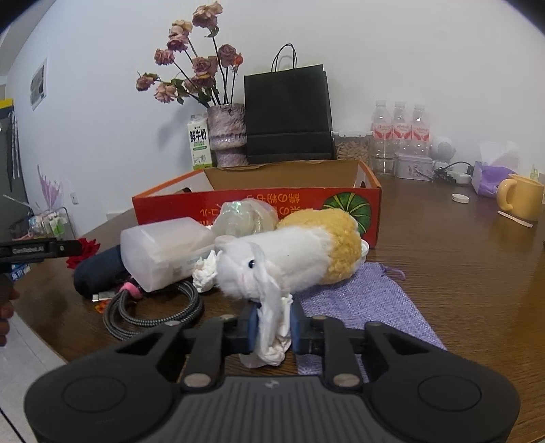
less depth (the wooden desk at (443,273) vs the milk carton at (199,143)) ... the wooden desk
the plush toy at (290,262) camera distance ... 163 millimeters
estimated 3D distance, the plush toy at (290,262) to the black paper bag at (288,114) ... 649 millimeters
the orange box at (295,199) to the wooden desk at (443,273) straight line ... 183 millimeters
